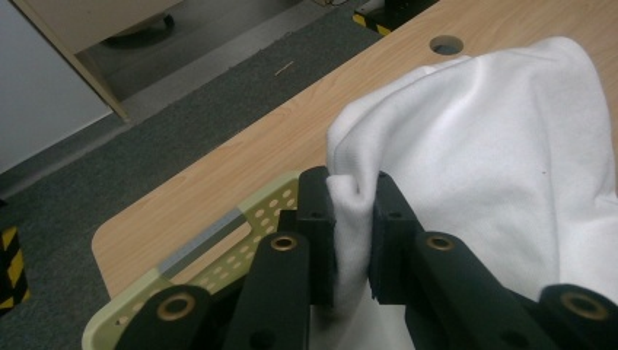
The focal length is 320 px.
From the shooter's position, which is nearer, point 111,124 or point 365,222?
point 365,222

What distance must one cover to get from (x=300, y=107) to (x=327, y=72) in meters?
1.004

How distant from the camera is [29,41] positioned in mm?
1030

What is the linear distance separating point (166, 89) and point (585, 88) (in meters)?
1.575

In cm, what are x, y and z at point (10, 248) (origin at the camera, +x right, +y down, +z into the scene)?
(-103.6, 25.4, 109.0)

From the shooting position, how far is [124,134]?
1.325m

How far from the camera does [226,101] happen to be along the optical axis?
1.357m

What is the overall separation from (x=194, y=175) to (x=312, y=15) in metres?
1.498

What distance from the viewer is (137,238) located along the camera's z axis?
0.364 metres

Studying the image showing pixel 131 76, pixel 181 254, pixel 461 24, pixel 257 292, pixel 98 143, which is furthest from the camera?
pixel 131 76

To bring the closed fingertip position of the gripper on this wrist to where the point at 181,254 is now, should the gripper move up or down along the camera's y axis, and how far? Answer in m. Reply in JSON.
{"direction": "down", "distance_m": 0.057}

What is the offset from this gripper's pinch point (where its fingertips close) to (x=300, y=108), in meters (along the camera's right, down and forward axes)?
(-0.022, -0.101, 0.331)

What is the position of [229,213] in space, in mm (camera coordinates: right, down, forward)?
(-68, 33, 270)

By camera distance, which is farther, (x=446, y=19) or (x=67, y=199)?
(x=67, y=199)

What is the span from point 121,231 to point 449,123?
0.384 metres

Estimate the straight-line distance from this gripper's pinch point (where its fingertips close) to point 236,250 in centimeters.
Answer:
20.4

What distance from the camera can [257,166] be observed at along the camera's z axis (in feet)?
1.307

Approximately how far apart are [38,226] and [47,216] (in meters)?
0.042

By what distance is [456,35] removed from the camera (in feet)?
1.594

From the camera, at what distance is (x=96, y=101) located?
125.6cm

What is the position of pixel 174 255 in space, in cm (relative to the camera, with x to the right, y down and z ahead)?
(-11.0, 6.5, 25.6)

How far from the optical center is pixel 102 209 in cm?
112.8

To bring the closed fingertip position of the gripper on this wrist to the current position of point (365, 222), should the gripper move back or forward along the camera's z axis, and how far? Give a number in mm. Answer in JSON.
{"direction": "back", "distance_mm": 28}

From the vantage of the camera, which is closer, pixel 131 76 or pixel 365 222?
pixel 365 222

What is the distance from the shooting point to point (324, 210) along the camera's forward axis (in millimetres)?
81

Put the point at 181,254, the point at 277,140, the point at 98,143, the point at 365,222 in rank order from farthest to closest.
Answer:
1. the point at 98,143
2. the point at 277,140
3. the point at 181,254
4. the point at 365,222

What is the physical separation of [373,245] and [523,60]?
11.9cm
